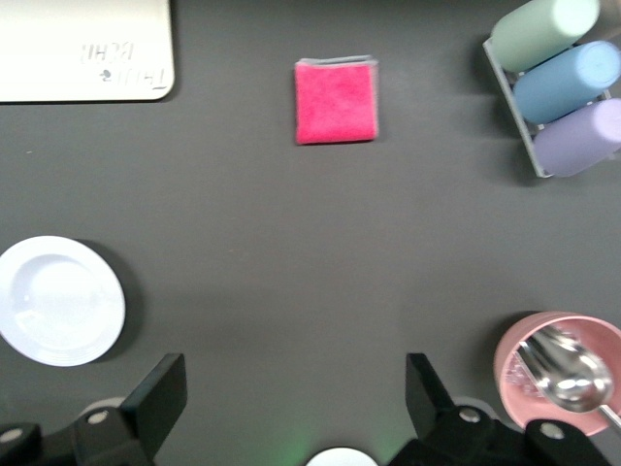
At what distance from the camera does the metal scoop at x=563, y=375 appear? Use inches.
21.9 in.
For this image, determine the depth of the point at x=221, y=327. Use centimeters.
63.7 cm.
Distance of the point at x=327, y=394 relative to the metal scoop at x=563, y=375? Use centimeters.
36.9 cm.
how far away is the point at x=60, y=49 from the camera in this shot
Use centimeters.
56.4 cm.
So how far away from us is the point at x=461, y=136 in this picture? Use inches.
22.5 in.
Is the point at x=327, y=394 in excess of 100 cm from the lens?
No.
